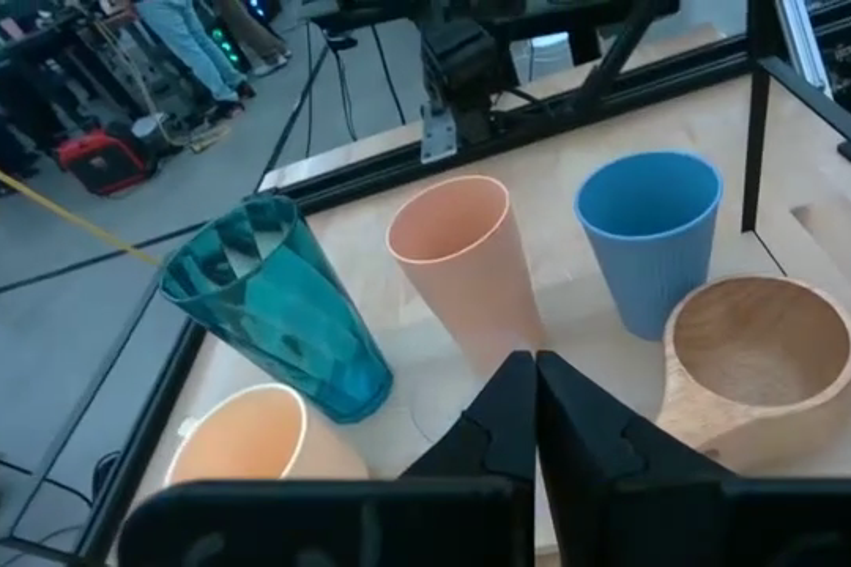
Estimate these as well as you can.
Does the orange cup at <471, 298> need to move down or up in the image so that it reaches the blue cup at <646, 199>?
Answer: up
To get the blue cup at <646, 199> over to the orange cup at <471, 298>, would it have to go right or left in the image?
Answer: left
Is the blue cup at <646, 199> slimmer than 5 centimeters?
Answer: no
